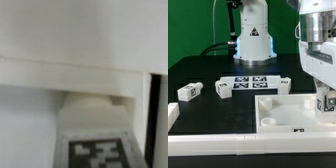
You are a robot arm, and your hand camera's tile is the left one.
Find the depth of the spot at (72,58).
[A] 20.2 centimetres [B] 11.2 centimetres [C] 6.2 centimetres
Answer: [B]
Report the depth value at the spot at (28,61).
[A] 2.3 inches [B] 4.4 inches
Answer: [B]
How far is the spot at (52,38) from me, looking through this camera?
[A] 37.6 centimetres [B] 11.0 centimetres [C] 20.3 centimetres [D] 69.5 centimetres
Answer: [B]
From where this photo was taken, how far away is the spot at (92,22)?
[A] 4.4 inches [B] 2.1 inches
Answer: [A]
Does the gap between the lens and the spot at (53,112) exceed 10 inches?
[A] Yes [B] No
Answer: [B]
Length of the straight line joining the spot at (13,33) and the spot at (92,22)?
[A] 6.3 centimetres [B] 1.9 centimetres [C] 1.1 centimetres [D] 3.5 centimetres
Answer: [D]
